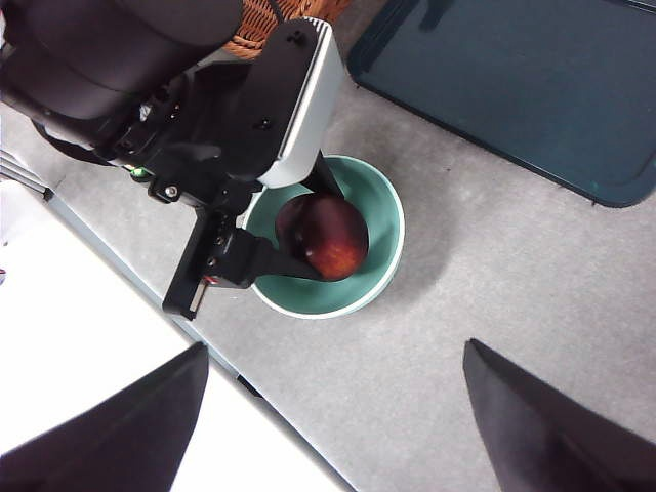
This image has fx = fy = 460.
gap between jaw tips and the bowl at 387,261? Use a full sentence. The distance separating the bowl at 387,261 from the fingertips is 20.4 cm.
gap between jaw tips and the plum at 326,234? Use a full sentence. The distance separating the plum at 326,234 from the fingertips is 16.5 cm.
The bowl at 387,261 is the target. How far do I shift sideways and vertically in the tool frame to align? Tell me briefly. You'd move 3.6 cm to the right and 5.6 cm down.
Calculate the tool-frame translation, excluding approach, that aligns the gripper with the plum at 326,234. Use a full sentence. It's 0.7 cm to the left and 2.4 cm down in the gripper's frame.
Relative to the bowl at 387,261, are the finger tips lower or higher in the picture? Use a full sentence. The finger tips are lower in the picture.
